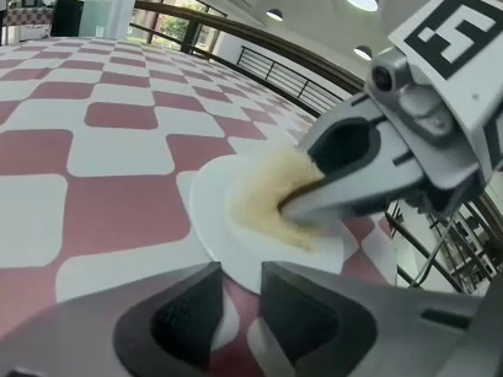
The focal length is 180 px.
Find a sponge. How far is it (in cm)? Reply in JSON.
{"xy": [285, 170], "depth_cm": 13.2}
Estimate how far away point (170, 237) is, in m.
0.12
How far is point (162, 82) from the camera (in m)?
0.33
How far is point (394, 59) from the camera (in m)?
0.08
